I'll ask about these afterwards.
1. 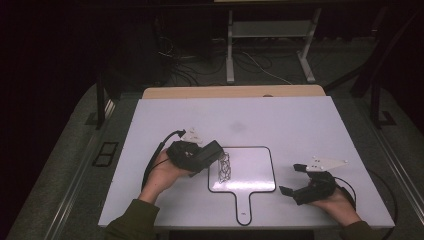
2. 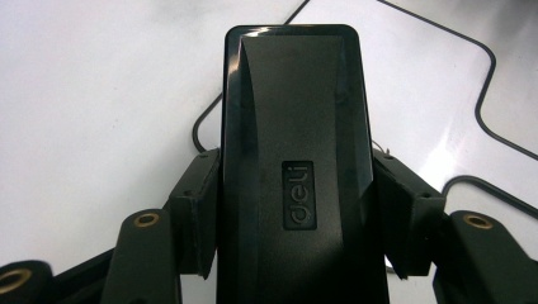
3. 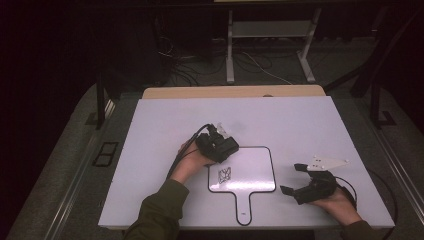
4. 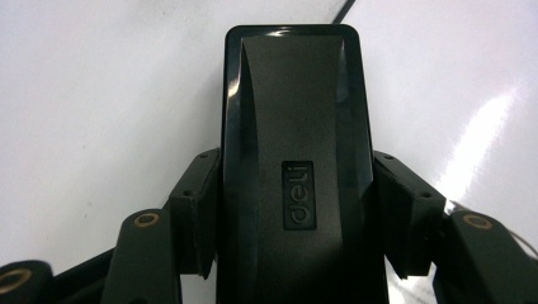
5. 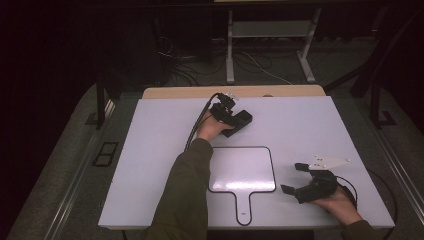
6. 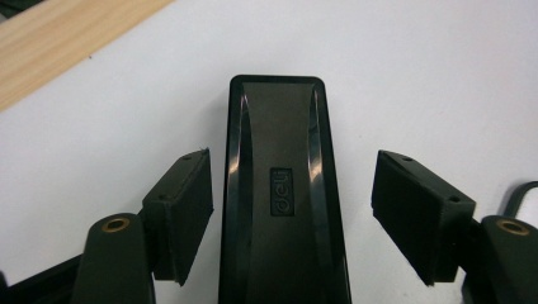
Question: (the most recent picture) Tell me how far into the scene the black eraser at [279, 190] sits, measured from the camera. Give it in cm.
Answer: Approximately 10.3 cm.

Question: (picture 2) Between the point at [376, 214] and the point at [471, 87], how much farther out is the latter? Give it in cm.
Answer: Approximately 13.6 cm.

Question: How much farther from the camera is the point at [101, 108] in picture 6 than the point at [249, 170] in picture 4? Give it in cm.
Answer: 8.8 cm.

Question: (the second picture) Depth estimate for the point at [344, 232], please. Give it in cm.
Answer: Approximately 7.1 cm.

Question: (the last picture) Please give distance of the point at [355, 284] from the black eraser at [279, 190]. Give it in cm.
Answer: Approximately 6.9 cm.

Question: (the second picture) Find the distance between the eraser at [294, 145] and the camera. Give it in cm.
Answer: Approximately 7.8 cm.

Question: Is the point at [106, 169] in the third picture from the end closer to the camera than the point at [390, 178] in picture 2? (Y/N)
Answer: N.

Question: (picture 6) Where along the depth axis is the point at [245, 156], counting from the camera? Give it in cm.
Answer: Approximately 11.0 cm.

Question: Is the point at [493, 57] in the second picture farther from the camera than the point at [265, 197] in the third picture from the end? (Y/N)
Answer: Y.

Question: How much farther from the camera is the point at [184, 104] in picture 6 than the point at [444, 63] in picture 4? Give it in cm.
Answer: 4.3 cm.

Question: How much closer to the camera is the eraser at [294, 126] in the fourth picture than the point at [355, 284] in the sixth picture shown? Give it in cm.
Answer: 5.2 cm.

